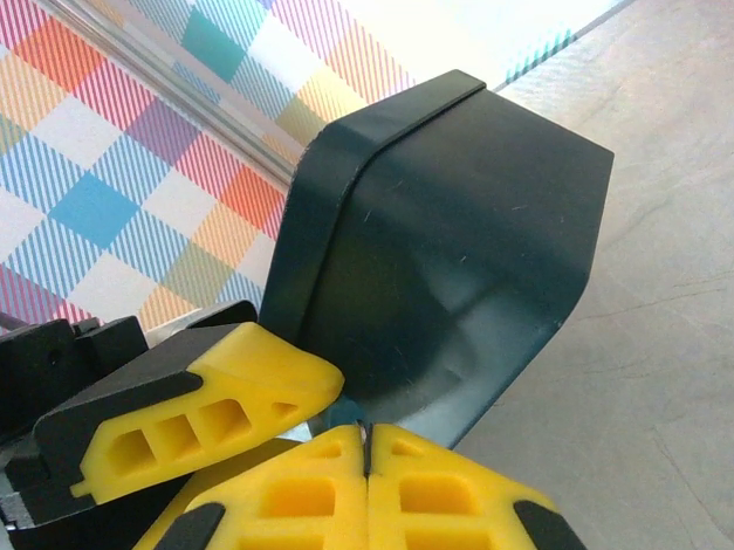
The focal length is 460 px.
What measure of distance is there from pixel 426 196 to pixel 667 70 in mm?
291

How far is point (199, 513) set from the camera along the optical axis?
62 millimetres

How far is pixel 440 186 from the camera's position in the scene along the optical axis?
10.9cm

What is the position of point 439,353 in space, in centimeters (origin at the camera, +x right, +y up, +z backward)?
(1.8, -2.0, -11.7)

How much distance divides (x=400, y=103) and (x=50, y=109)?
2.424 ft

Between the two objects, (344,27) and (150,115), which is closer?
(344,27)

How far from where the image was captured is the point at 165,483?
0.13m

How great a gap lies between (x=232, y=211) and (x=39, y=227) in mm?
280

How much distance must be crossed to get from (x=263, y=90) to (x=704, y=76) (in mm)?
588

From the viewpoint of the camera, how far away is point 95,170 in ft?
2.24

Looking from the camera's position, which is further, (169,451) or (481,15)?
(481,15)

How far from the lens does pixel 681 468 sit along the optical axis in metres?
0.16

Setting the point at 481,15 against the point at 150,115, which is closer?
the point at 481,15

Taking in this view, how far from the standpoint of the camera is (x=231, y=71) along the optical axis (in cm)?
70.5

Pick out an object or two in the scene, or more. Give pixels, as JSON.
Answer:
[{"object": "thin key", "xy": [365, 433]}]

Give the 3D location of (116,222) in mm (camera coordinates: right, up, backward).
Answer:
(-379, 79, -686)

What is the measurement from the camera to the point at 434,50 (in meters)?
0.53

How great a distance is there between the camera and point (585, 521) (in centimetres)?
17.9
